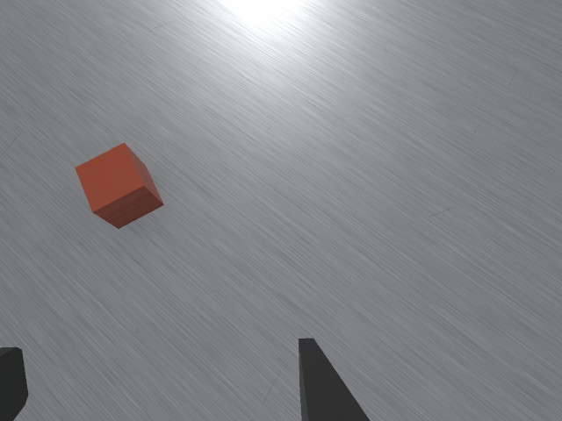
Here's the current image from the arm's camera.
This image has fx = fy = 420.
estimated depth of the block at column 118, row 186:
0.205 meters
the spot at pixel column 373, row 169 camera distance:
0.224 meters
sensor-to-spot at pixel column 343, row 168 distance:
0.226 meters
the spot at pixel column 399, row 314-to-spot at pixel column 149, row 119 depth gap:
0.050 meters
depth at the spot at pixel column 114, row 246:
0.224 meters
lens-to-spot at pixel column 491, row 84 distance:
0.234 meters
the spot at pixel column 535, row 44 distance from viewpoint:
0.240 meters
